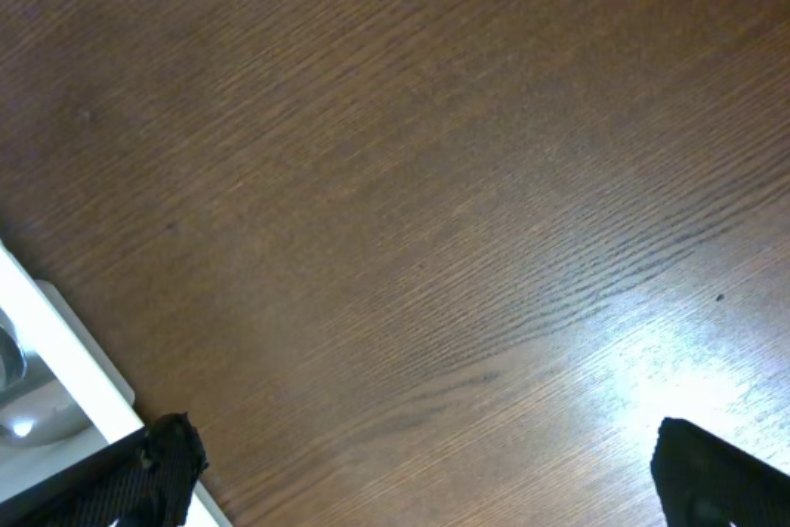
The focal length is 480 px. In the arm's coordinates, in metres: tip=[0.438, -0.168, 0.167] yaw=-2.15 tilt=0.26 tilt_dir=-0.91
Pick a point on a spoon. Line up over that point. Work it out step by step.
Spoon: pixel (33, 415)
Spot straight below the gripper: (395, 271)
Offset right in the picture ≈ -0.190 m
Offset up in the picture ≈ -0.072 m
Picture right, in the arm's axes = (cos(yaw), sin(yaw)) = (cos(-2.15), sin(-2.15)) = (-0.547, -0.837)
Picture up, in the arm's axes = (-sin(yaw), cos(yaw)) = (0.837, -0.547)
Move = offset right * picture right + offset up * picture up = -0.190 * (-0.547, -0.837) + (-0.072) * (0.837, -0.547) = (0.044, 0.198) m
New position = tip + move = (0.438, -0.168) + (0.044, 0.198) = (0.482, 0.030) m
Distance to move = sqrt(0.044^2 + 0.198^2) = 0.203 m
Lined up before the move (within 0.02 m)? 0.203 >= 0.02, so no
